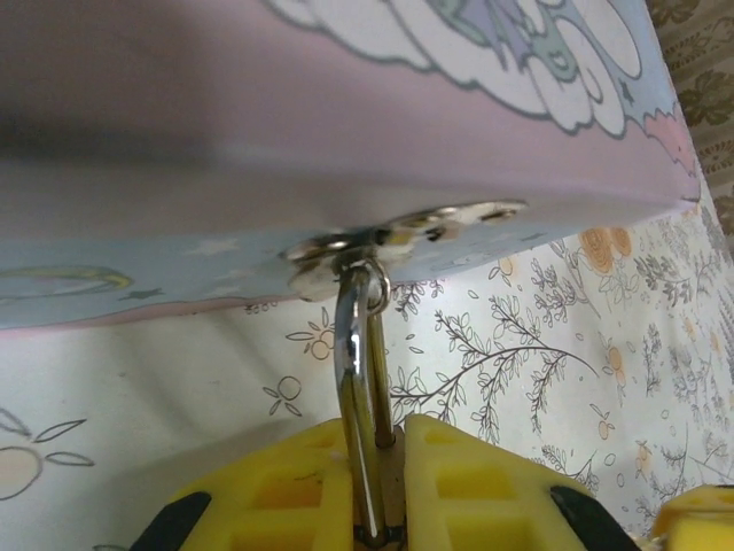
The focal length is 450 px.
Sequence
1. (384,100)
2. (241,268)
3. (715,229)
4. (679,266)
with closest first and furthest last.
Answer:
(384,100)
(241,268)
(679,266)
(715,229)

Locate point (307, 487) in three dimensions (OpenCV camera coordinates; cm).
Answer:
(-1.0, 3.3, 7.0)

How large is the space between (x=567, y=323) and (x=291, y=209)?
188 mm

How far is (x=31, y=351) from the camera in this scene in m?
0.08

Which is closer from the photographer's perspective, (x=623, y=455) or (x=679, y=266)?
(x=623, y=455)

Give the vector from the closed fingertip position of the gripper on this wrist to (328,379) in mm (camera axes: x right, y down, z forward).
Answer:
(-12, -8, 19)

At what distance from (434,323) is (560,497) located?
0.276 feet

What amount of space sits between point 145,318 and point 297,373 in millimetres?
37

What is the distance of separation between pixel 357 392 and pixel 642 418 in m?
0.23

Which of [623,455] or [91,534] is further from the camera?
[623,455]

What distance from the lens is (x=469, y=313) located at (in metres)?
0.16

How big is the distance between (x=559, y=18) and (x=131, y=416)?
0.327 feet

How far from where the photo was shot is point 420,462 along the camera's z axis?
0.234 feet

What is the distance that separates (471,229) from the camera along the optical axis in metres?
0.07

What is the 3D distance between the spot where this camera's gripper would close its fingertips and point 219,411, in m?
0.03

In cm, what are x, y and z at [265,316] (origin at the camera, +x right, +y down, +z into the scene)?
(-2.5, 0.9, 10.6)

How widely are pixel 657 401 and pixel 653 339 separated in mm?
38

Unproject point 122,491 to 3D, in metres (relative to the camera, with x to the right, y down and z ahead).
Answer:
(-0.044, 0.038, 0.079)

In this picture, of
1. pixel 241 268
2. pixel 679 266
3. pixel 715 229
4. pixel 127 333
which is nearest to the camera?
pixel 241 268

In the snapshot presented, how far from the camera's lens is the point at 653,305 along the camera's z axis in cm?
27.9

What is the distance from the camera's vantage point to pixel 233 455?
93 mm

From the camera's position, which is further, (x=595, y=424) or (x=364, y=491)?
(x=595, y=424)

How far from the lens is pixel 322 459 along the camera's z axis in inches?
2.89

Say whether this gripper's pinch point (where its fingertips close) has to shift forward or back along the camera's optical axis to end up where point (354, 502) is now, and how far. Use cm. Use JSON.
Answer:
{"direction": "back", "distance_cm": 2.6}

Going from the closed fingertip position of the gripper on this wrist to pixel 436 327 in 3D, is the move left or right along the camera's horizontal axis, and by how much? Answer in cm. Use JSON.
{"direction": "right", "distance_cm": 1.9}

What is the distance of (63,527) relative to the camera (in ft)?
0.24

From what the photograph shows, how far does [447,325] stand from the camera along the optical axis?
14.7cm
